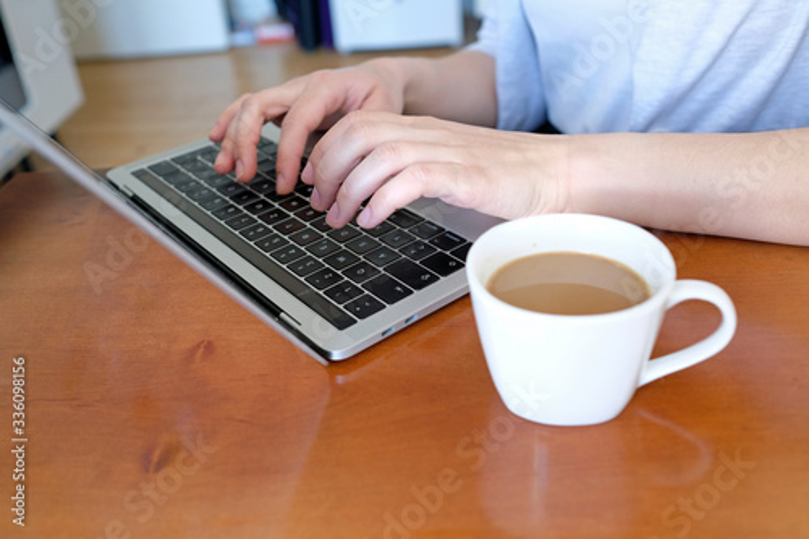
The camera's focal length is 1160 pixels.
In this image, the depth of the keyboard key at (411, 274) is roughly sixty centimetres.
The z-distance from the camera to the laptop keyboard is sixty-five centimetres.
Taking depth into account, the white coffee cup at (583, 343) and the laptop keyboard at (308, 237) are twenty-two centimetres apart.
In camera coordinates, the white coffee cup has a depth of forty-eight centimetres.
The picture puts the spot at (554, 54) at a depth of eighty-six centimetres.
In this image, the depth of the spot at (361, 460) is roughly fifty centimetres.
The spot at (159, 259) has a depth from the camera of sixty-six centimetres.
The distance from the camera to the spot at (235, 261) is sixty-three centimetres.
